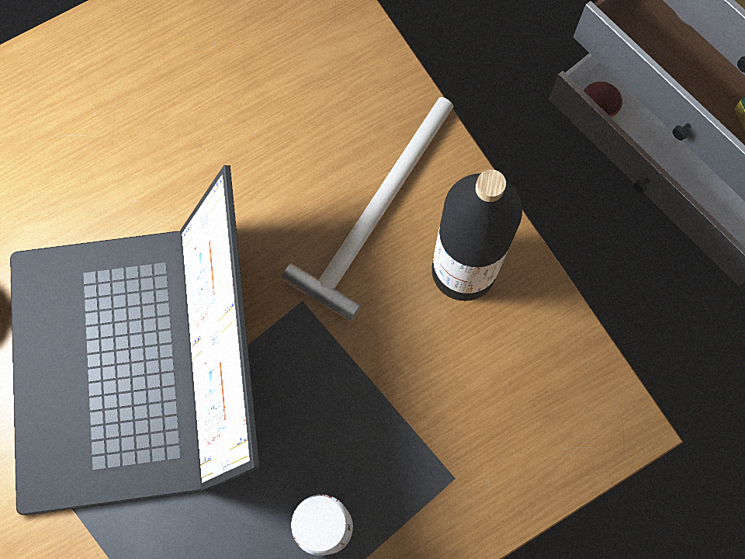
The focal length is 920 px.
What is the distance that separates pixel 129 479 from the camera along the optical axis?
1161 millimetres

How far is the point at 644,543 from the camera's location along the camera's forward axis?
1808 millimetres

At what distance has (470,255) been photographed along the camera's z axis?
1.051 metres

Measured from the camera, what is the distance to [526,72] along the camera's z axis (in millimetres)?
2098

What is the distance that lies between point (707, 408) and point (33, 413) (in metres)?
1.326

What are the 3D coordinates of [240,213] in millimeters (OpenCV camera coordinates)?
(-184, -91, 1274)

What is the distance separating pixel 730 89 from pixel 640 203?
1.275 feet

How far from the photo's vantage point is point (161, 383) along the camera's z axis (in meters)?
1.195

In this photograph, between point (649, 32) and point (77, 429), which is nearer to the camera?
point (77, 429)

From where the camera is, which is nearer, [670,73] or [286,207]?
[286,207]

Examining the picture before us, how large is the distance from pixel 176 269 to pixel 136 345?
4.51 inches

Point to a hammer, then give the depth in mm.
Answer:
(367,222), 1243 mm

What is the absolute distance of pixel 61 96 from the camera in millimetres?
1326

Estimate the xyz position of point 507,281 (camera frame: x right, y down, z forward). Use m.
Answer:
(0.183, 0.003, 1.245)

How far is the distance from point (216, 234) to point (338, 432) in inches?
12.00

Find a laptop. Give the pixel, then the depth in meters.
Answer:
(132,365), 1.201 meters

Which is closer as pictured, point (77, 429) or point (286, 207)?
point (77, 429)

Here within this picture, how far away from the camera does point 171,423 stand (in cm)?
117.9

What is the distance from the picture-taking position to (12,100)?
1.324 meters
